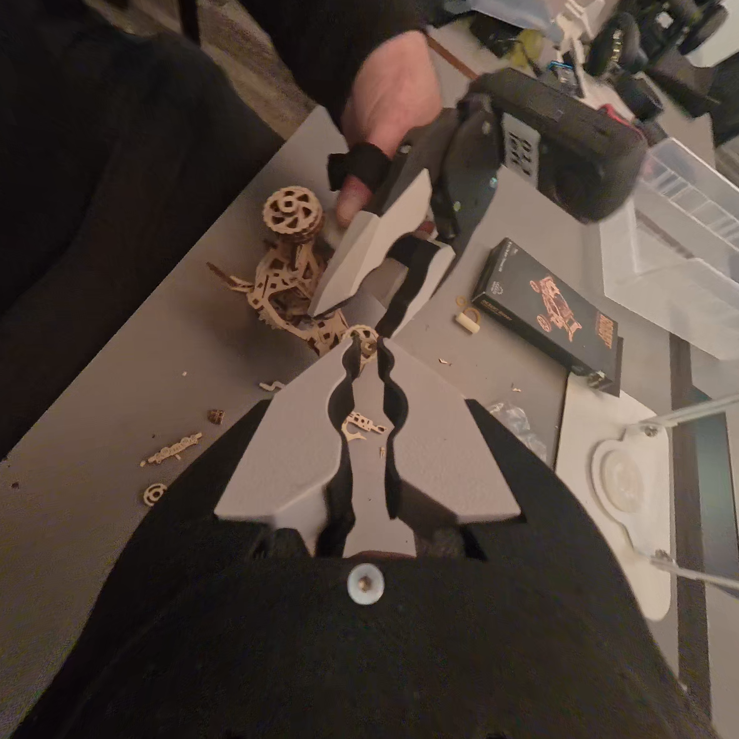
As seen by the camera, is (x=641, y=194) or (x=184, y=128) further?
(x=641, y=194)

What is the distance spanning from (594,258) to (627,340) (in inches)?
5.06

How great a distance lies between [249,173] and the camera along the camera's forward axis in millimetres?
287

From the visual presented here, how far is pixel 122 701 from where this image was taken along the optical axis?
38mm

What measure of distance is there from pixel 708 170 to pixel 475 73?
361mm

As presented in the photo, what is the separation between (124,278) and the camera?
8.73 inches

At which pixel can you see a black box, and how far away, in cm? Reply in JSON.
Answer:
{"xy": [552, 316], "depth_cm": 34.1}

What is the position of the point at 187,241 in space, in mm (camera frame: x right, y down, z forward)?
(-146, -103, 248)

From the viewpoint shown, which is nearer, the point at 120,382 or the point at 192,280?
the point at 120,382

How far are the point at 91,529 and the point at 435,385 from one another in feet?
0.710

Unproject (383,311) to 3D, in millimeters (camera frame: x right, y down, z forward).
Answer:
(14, -55, 295)

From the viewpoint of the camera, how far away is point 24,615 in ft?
0.526

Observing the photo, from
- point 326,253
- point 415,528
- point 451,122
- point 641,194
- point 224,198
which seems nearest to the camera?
point 415,528

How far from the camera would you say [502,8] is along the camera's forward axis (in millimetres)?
473

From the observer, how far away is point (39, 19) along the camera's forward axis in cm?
23.4

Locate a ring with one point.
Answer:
[154, 494]

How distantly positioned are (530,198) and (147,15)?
62.86 inches

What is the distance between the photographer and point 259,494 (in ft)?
0.220

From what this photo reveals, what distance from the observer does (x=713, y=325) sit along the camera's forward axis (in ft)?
1.409
